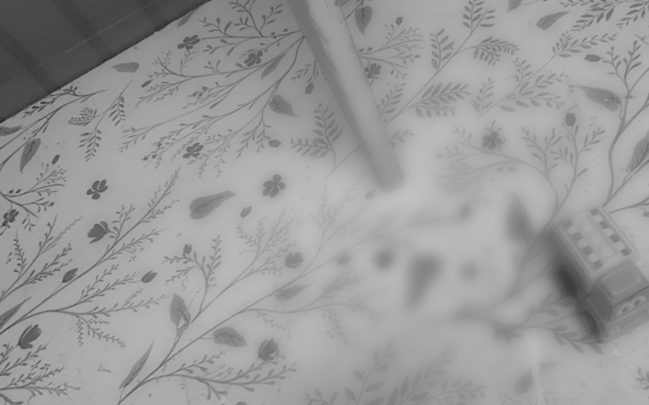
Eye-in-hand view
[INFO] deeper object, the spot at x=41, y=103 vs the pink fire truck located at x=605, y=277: the spot at x=41, y=103
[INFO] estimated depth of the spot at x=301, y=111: 0.387 m
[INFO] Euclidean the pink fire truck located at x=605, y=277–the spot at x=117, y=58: 0.452 m
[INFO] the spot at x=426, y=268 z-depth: 0.270 m
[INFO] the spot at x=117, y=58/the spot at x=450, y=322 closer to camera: the spot at x=450, y=322
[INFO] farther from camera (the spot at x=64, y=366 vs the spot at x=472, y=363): the spot at x=64, y=366
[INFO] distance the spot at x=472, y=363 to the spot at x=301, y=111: 0.220 m
